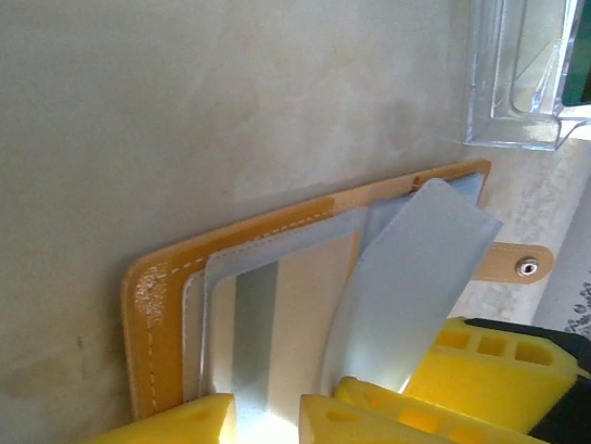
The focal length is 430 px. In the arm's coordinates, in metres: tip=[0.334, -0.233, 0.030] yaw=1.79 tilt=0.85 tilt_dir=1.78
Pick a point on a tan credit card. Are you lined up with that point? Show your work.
Tan credit card: pixel (297, 309)
Where the gripper would land if it went straight down: (243, 398)
Gap right in the image ≈ 0.020 m
Gap up in the image ≈ 0.015 m
Image right, in the arm's axes = (cos(yaw), sin(yaw)) = (cos(1.79), sin(1.79)) = (-0.217, 0.976)
Image up, in the arm's axes = (-sin(yaw), cos(yaw)) = (-0.976, -0.217)
Move = gap right × image right + gap up × image up = 0.020 × (-0.217, 0.976) + 0.015 × (-0.976, -0.217) = (-0.019, 0.016) m
Target = tip + move = (0.334, -0.233) + (-0.019, 0.016) = (0.315, -0.217) m
Length of the move = √((-0.019)² + 0.016²) = 0.025 m
Lined up (within 0.02 m)? 0.025 ≥ 0.02, so no
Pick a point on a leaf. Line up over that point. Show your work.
Leaf: pixel (411, 277)
Where the gripper would land if it went straight down: (243, 398)
Gap right in the image ≈ 0.067 m
Gap up in the image ≈ 0.008 m
Image right, in the arm's axes = (cos(yaw), sin(yaw)) = (cos(1.79), sin(1.79)) = (-0.217, 0.976)
Image up, in the arm's axes = (-sin(yaw), cos(yaw)) = (-0.976, -0.217)
Move = gap right × image right + gap up × image up = 0.067 × (-0.217, 0.976) + 0.008 × (-0.976, -0.217) = (-0.022, 0.064) m
Target = tip + move = (0.334, -0.233) + (-0.022, 0.064) = (0.312, -0.169) m
Length of the move = √((-0.022)² + 0.064²) = 0.068 m
Already lined up (within 0.02 m)? 0.068 ≥ 0.02, so no
